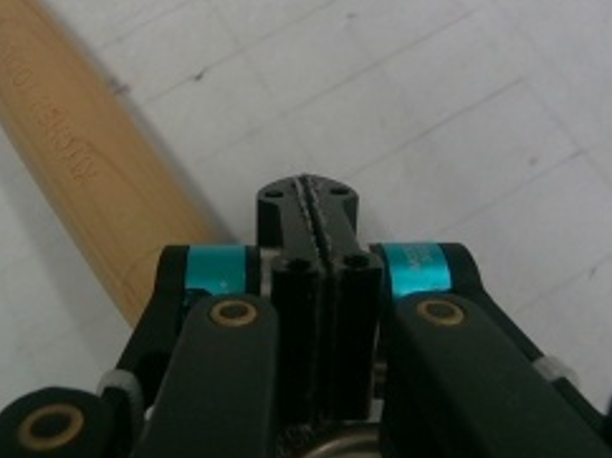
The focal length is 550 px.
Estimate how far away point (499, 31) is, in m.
0.120
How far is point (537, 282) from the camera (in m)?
0.103
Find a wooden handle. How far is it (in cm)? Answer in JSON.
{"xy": [127, 211], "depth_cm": 10.9}
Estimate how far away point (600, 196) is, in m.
0.106
